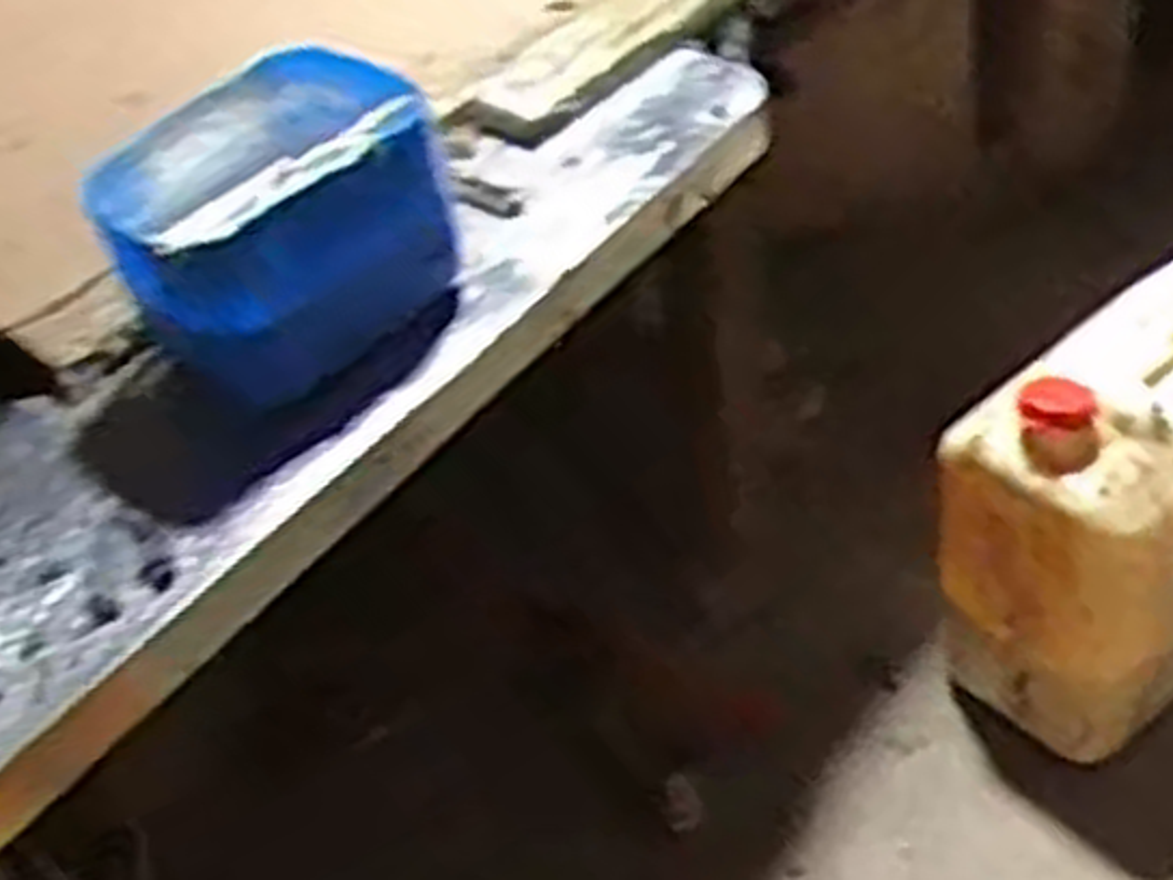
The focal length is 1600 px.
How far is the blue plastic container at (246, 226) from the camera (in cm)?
97.5
